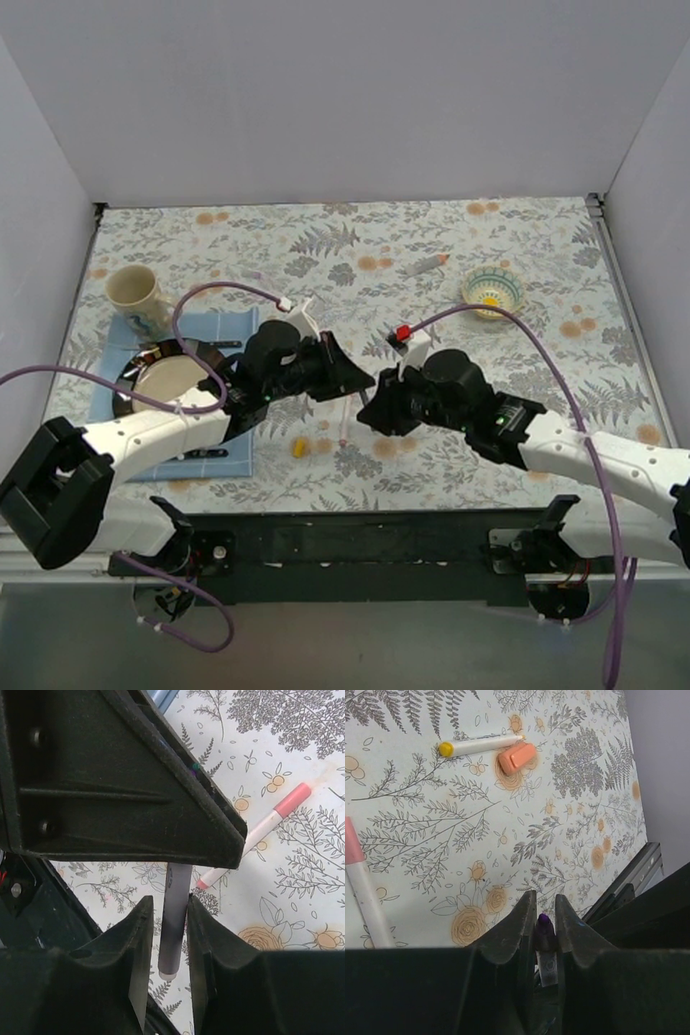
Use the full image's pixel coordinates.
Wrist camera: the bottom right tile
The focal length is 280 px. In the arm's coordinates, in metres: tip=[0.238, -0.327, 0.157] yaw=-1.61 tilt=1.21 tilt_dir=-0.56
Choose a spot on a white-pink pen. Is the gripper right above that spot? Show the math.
White-pink pen: pixel (359, 878)
Spot straight below the gripper: (414, 892)
Error right in the picture ~ -0.043 m
Error up in the picture ~ 0.011 m
Picture right, in the arm's axes = (cos(yaw), sin(yaw)) = (cos(-1.61), sin(-1.61)) = (-0.039, -0.999)
Picture up, in the arm's axes = (-sin(yaw), cos(yaw)) = (0.999, -0.039)
Move = error right * picture right + error up * picture up = -0.043 * (-0.039, -0.999) + 0.011 * (0.999, -0.039) = (0.013, 0.043) m
Target = tip + move = (0.238, -0.327) + (0.013, 0.043) = (0.251, -0.284) m
Distance to move = sqrt(0.013**2 + 0.043**2) = 0.045 m
Lined up (within 0.02 m)? 0.045 >= 0.02, so no
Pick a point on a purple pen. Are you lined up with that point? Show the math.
Purple pen: pixel (543, 925)
Spot straight below the gripper: (414, 892)
Error right in the picture ~ -0.019 m (measured parallel to the ground, though from here the point appears right of the landing spot)
Error up in the picture ~ -0.011 m
Picture right, in the arm's axes = (cos(yaw), sin(yaw)) = (cos(-1.61), sin(-1.61)) = (-0.039, -0.999)
Picture up, in the arm's axes = (-sin(yaw), cos(yaw)) = (0.999, -0.039)
Move = error right * picture right + error up * picture up = -0.019 * (-0.039, -0.999) + (-0.011) * (0.999, -0.039) = (-0.010, 0.019) m
Target = tip + move = (0.238, -0.327) + (-0.010, 0.019) = (0.228, -0.308) m
Distance to move = sqrt((-0.010)**2 + 0.019**2) = 0.021 m
Lined up (within 0.02 m)? 0.021 >= 0.02, so no
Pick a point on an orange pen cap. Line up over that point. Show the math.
Orange pen cap: pixel (516, 758)
Spot straight below the gripper: (414, 892)
Error right in the picture ~ 0.091 m
Error up in the picture ~ 0.140 m
Picture right, in the arm's axes = (cos(yaw), sin(yaw)) = (cos(-1.61), sin(-1.61)) = (-0.039, -0.999)
Picture up, in the arm's axes = (-sin(yaw), cos(yaw)) = (0.999, -0.039)
Move = error right * picture right + error up * picture up = 0.091 * (-0.039, -0.999) + 0.140 * (0.999, -0.039) = (0.136, -0.096) m
Target = tip + move = (0.238, -0.327) + (0.136, -0.096) = (0.374, -0.423) m
Distance to move = sqrt(0.136**2 + (-0.096)**2) = 0.166 m
Already lined up (within 0.02 m)? 0.166 >= 0.02, so no
